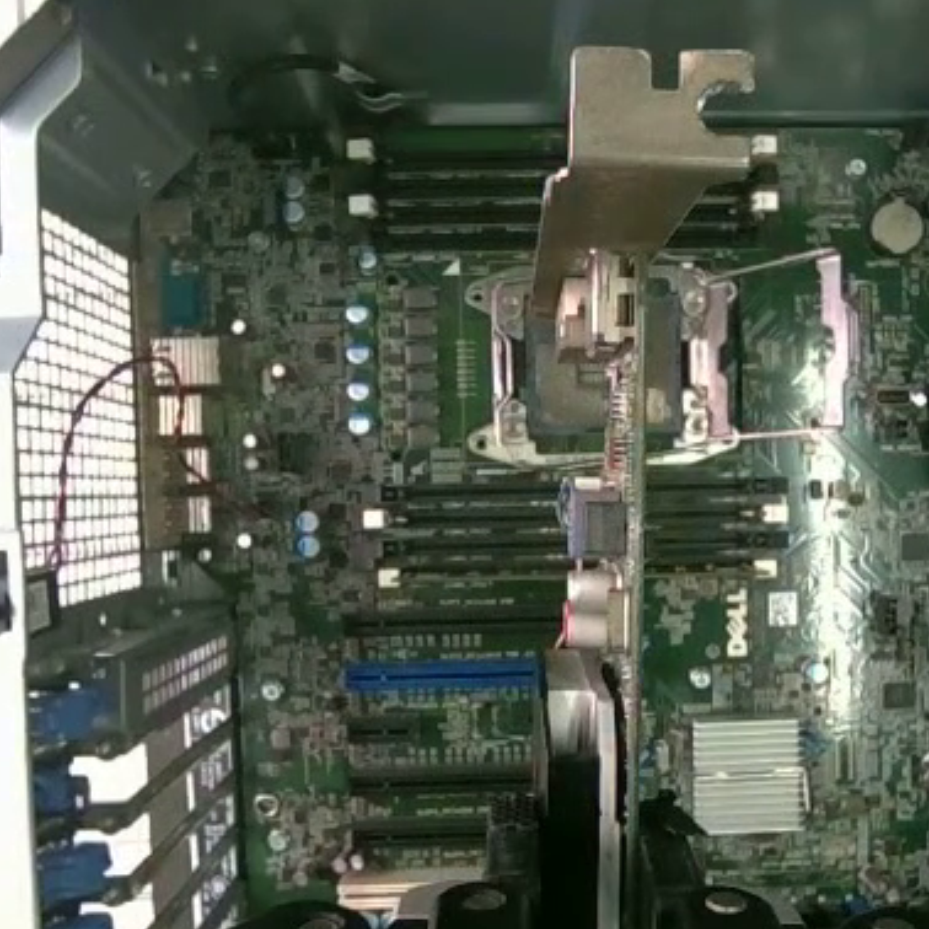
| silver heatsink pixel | (x=755, y=772) |
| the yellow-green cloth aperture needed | No yellow-green cloth visible |
